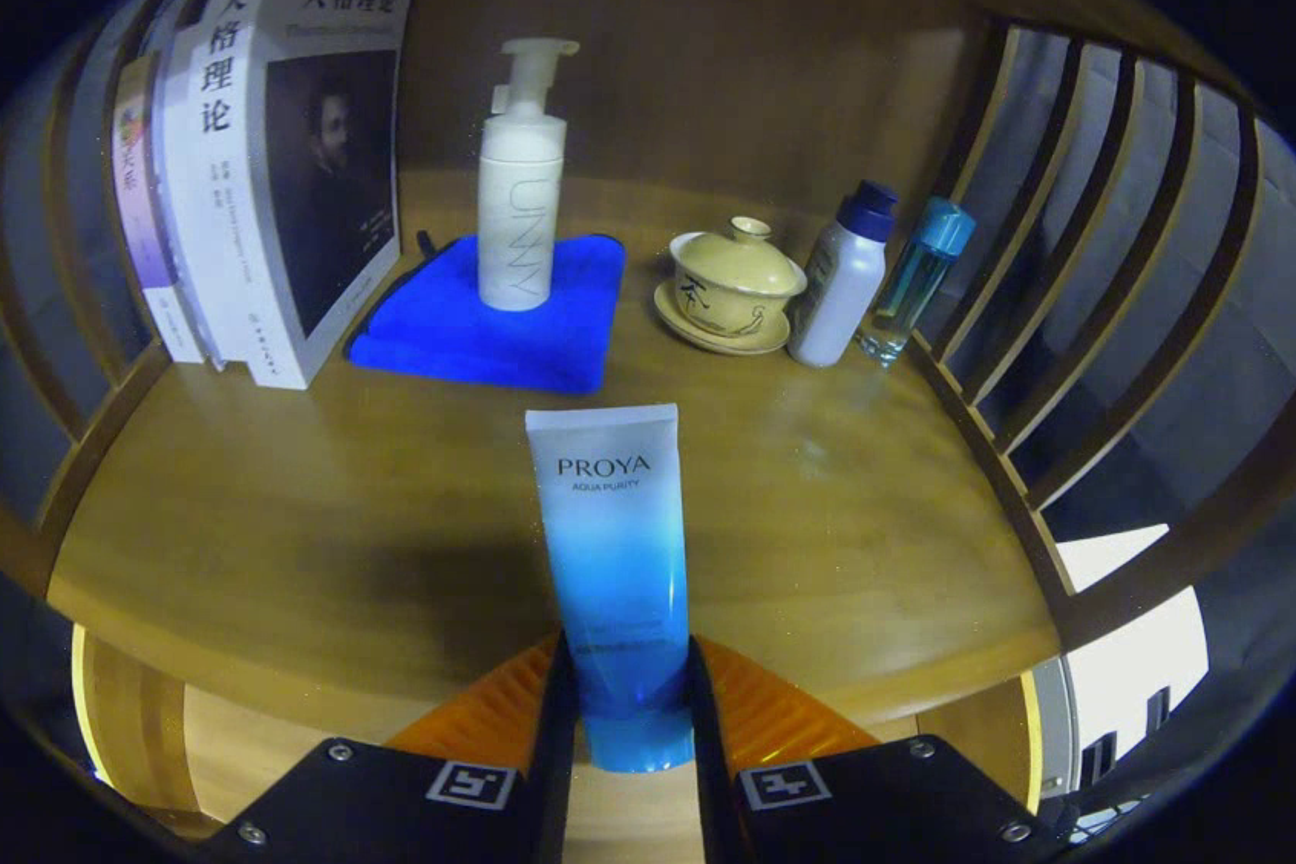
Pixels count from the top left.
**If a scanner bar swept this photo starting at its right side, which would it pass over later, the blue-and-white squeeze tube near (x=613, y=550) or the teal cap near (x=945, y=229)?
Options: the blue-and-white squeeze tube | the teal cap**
the blue-and-white squeeze tube

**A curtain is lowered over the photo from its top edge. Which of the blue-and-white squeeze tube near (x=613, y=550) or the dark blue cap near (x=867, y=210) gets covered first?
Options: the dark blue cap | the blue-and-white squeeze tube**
the dark blue cap

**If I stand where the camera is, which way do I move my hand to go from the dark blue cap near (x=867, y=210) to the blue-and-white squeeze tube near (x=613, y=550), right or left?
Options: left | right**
left

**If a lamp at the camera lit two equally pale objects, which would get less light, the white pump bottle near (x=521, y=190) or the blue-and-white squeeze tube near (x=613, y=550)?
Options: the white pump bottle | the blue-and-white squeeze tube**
the white pump bottle

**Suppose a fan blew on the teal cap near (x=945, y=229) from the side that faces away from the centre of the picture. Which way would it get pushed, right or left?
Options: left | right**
left

